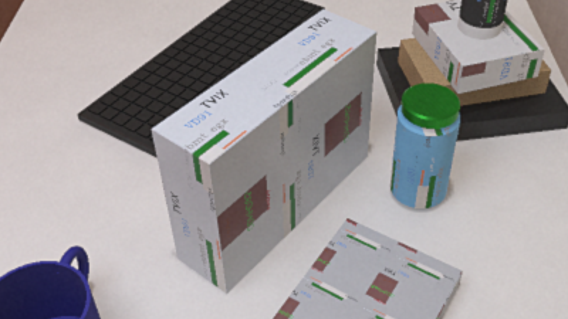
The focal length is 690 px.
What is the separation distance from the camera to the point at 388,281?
0.64 meters

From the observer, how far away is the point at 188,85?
856mm

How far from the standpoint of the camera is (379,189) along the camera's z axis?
0.75 metres

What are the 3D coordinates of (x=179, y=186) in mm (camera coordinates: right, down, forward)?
(-88, 22, 594)

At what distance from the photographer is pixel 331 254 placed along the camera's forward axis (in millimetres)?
660

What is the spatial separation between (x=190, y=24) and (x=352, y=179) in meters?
0.38

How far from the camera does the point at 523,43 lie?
2.482 ft

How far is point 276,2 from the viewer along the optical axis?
99.5 cm

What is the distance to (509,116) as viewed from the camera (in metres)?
0.78

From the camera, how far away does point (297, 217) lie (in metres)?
0.71

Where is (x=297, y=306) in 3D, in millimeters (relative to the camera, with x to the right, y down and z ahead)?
(12, 130, 621)

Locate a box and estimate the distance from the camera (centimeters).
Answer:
[476,54], 74.3 centimeters

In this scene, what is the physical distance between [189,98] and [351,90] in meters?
0.24

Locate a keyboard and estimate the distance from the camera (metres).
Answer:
(196, 64), 0.887 metres
